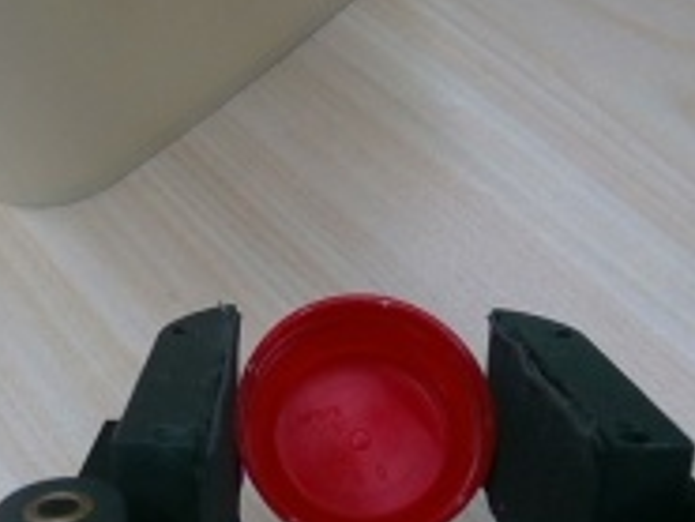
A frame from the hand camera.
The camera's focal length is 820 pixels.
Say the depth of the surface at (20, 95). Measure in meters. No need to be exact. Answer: Maybe 0.16 m.
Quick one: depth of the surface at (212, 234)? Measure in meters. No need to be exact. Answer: Roughly 0.18 m from the viewpoint.
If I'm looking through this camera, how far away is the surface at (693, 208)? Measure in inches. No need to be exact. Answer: The depth is 7 in.
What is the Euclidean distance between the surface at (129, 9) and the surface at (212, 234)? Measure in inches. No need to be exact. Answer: 2 in
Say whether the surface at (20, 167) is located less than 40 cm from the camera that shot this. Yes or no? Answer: Yes
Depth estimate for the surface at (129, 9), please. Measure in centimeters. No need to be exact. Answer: About 16 cm from the camera.
